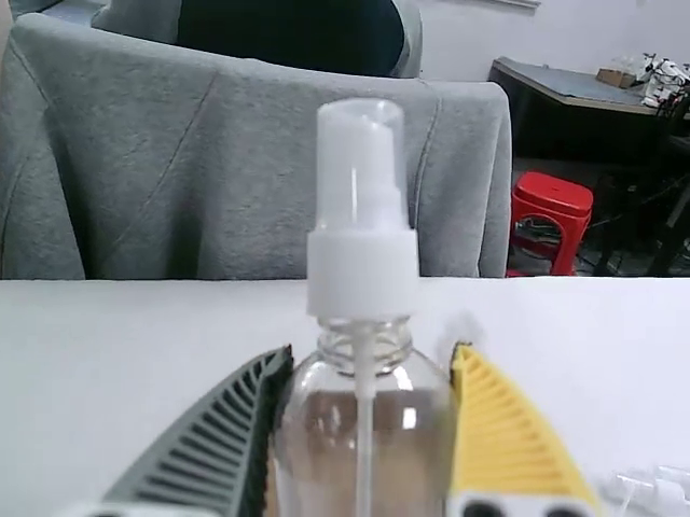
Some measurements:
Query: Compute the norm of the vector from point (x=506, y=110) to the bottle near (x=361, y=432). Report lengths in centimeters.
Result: The distance is about 44.8 centimeters.
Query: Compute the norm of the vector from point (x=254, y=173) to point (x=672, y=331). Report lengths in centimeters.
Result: The distance is about 45.1 centimeters.
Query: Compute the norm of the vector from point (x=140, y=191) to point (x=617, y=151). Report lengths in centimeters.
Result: The distance is about 198.6 centimeters.
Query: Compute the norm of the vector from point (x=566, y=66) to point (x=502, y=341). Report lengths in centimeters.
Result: The distance is about 201.7 centimeters.
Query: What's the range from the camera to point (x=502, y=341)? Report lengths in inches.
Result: The depth is 17.9 inches.
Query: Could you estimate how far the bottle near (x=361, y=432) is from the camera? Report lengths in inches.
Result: It's about 3.9 inches away.
